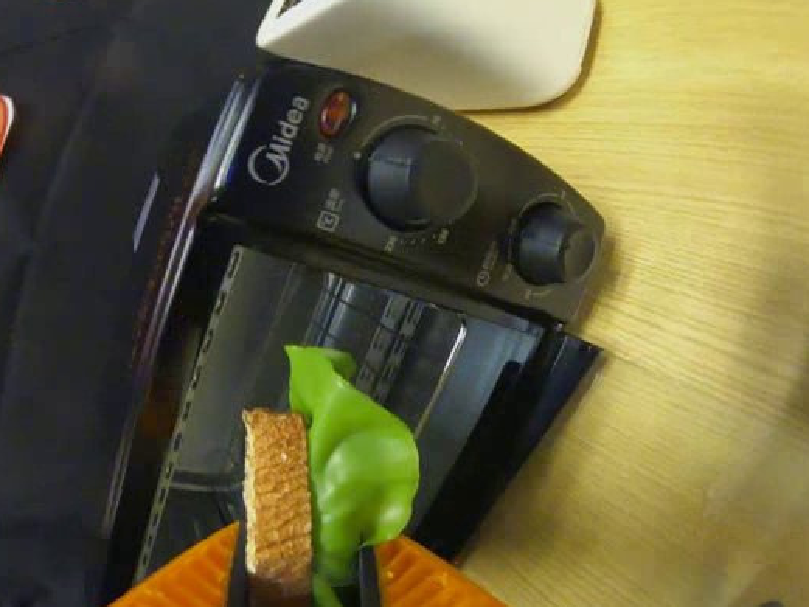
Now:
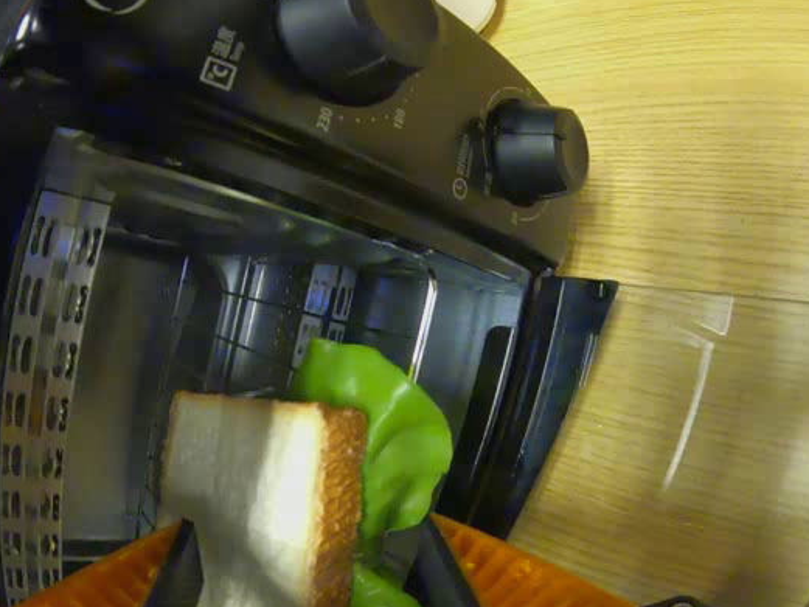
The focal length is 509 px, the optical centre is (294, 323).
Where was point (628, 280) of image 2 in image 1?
[620, 342]
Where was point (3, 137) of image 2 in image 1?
[203, 250]
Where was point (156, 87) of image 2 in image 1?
[291, 229]
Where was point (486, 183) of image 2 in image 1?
[507, 272]
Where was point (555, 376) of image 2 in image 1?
[542, 403]
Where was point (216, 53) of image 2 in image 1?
[327, 208]
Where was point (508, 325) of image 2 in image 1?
[519, 362]
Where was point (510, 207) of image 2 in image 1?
[525, 286]
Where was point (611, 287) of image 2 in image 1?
[596, 351]
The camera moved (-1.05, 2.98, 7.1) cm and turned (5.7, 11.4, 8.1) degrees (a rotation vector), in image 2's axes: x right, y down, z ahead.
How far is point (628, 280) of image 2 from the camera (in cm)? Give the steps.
Same point in image 1: (620, 342)
Lens distortion: too large to triangulate
Depth by eye ≈ 16.0 cm
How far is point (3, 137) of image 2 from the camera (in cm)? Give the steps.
Same point in image 1: (203, 250)
Lens distortion: too large to triangulate
Depth by eye ≈ 6.6 cm
